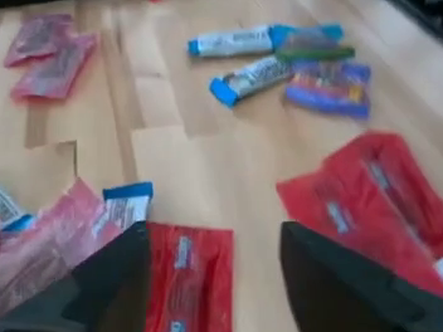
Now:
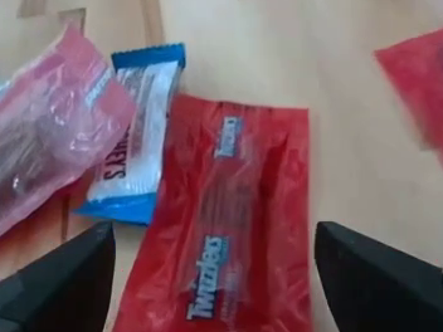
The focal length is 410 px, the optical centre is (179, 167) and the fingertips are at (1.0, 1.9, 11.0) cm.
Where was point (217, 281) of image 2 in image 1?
out of view
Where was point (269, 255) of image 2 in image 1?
[209, 331]
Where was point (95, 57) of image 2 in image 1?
[96, 202]
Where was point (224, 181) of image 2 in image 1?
[181, 283]
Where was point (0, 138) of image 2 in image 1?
[36, 259]
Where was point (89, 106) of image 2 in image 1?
[95, 236]
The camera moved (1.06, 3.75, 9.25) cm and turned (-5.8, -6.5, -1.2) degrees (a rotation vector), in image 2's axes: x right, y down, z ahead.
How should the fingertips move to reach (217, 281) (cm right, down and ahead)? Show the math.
Same point in image 1: out of view, so can't triangulate
Depth by eye ≈ 11.9 cm
Right of the camera = (x - centre x) · depth / focal length = (217 - 179) · 11.9 / 410 = 1.1 cm
Down from the camera = (y - centre y) · depth / focal length = (281 - 167) · 11.9 / 410 = 3.3 cm
From the fingertips = (right, down, depth) - fingertips = (1.1, 3.3, 11.9) - (1.0, 1.9, 11.0) = (0.1, 1.4, 0.9) cm
If I closed now, would that point be between the fingertips? maybe
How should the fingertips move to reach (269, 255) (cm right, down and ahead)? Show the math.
Same point in image 1: (209, 331)
Lens distortion: small
Corrected for the turn = (209, 331) rotated by (5.8, 6.5, 1.2) degrees = (252, 288)
Parallax in y = 288 - 255 = 33 px
Pixels from centre = 288 - 167 = 121 px
Depth = (focal length · move down - pixels from centre · move ahead) / parallax = (410 · 3.75 - 121 · 9.25) / 33 = (1537.5 - 1119.25) / 33 = 418.25 / 33 = 12.7 cm
Right of the camera = (x - centre x) · depth / focal length = (269 - 179) · 12.7 / 410 = 2.8 cm
Down from the camera = (y - centre y) · depth / focal length = (255 - 167) · 12.7 / 410 = 2.7 cm
From the fingertips = (right, down, depth) - fingertips = (2.8, 2.7, 12.7) - (1.0, 1.9, 11.0) = (1.8, 0.8, 1.7) cm
If I closed now, would that point be between the fingertips? maybe
